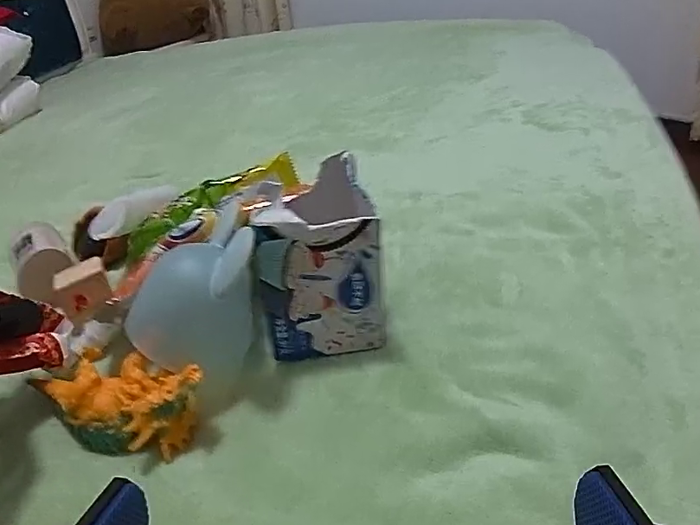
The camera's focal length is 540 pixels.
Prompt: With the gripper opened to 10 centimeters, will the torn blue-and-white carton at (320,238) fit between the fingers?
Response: yes

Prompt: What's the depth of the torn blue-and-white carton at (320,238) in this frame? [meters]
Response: 0.222

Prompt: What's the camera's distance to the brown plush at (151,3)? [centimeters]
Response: 191.7

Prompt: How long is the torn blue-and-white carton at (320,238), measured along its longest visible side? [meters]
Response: 0.078

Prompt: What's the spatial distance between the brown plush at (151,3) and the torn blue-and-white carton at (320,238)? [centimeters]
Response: 241.0

